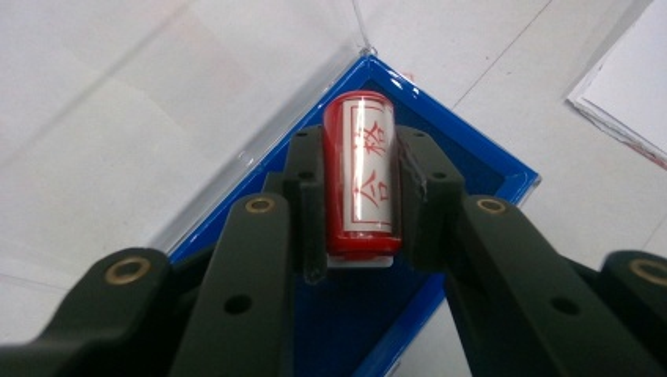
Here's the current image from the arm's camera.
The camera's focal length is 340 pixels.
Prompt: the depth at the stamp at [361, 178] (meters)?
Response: about 0.098 m

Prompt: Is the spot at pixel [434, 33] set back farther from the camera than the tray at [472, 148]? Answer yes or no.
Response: yes

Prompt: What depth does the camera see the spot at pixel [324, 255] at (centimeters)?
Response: about 9.2 cm

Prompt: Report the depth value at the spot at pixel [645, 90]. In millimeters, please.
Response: about 143 mm

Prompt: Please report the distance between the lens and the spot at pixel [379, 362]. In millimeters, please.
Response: about 112 mm

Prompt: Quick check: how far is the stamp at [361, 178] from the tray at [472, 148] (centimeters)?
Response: about 5.6 cm

